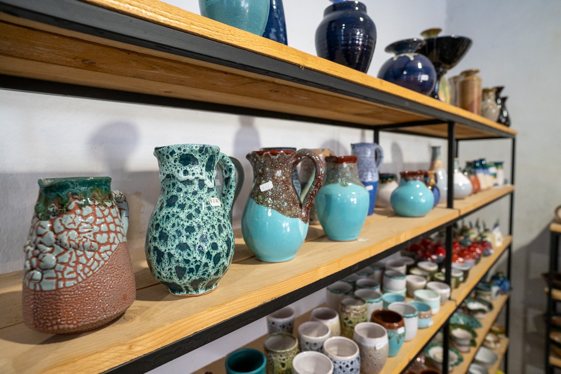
(1) Is it pixel (344, 16) or the blue glazed vase at (190, 219) that's farther from the camera?
Solution: pixel (344, 16)
(2) At what distance from the camera does the dark blue vase at (409, 67) appear?
Solution: 0.991m
(3) distance from camera to the small ceramic pot at (391, 328)?
Solution: 0.904m
(4) Which one is deeper in the image, the black glazed bowl or the ceramic jug at (76, 257)?
Solution: the black glazed bowl
(5) What's the depth of pixel (72, 293) in this frame?
Solution: 0.431m
(6) Find the depth of the blue ceramic pot at (342, 199).
Solution: 0.759m
(7) whats closer to the camera pixel (249, 10) or pixel (263, 173)
Solution: pixel (249, 10)
